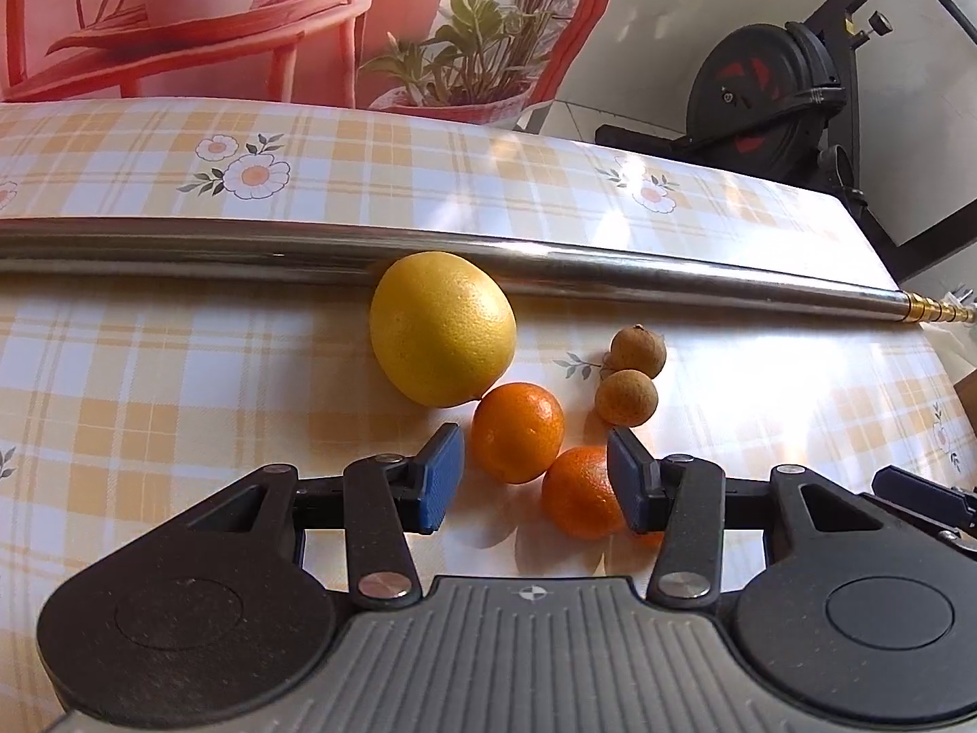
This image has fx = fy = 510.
Horizontally in the camera view, the space between the large yellow citrus near [443, 329] and the exercise bike near [772, 105] lies on which side of the exercise bike near [772, 105], left or right?
A) left
B) right
A)
Would the exercise bike near [772, 105] need a longer hook than the large yellow citrus near [443, 329] to pull it in to the camera?
A) yes
B) no
A)
If the large yellow citrus near [443, 329] shifted slightly left in the frame, would the horizontal distance between the large yellow citrus near [443, 329] and the exercise bike near [772, 105] shrink?
A) yes
B) no
B)
